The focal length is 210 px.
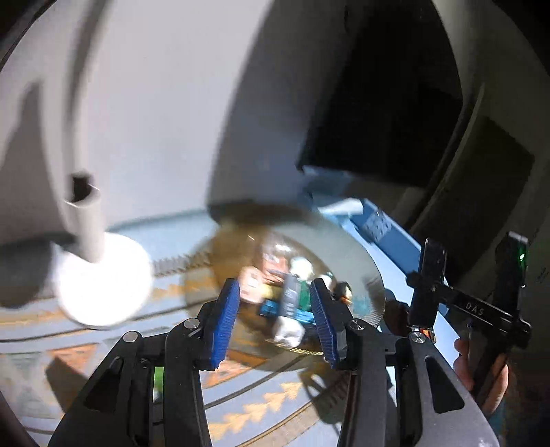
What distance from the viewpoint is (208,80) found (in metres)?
0.23

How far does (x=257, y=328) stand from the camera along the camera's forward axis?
0.26 m

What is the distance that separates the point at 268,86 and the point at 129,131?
222 millimetres

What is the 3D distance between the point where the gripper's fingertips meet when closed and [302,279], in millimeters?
205

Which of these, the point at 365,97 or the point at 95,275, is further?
the point at 365,97

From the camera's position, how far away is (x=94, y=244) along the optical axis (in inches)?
8.11

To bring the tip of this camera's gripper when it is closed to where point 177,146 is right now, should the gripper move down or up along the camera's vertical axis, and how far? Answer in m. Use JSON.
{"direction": "up", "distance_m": 0.159}

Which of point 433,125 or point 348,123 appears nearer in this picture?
point 348,123

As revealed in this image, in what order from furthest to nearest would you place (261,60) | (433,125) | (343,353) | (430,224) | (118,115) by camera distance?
1. (430,224)
2. (433,125)
3. (261,60)
4. (118,115)
5. (343,353)

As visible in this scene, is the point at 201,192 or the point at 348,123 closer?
the point at 348,123

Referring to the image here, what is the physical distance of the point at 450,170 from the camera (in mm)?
1132

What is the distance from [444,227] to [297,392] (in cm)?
171.4

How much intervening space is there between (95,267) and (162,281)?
0.10 metres

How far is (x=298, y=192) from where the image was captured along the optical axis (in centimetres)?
51.2

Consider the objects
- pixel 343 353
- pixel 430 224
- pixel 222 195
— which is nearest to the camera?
pixel 343 353

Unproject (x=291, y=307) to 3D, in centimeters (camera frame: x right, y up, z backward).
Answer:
(2.4, -10.1, -25.8)

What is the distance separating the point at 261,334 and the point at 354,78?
14.96 inches

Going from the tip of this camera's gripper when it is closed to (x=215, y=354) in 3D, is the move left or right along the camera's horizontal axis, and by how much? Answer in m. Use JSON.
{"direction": "left", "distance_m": 0.021}

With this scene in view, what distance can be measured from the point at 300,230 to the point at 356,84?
0.919ft

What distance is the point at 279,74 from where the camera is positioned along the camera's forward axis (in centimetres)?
27.7

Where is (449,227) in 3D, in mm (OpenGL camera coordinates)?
(1384, 20, -1224)

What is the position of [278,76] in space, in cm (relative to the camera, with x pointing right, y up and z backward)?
(0.9, 24.9, -27.7)

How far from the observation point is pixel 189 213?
36.6cm

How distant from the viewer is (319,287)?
0.356ft

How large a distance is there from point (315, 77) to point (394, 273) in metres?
0.47

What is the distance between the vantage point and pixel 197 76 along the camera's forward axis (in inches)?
8.57

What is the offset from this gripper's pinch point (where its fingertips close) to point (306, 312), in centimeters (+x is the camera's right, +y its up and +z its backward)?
(4.8, -8.1, -14.6)
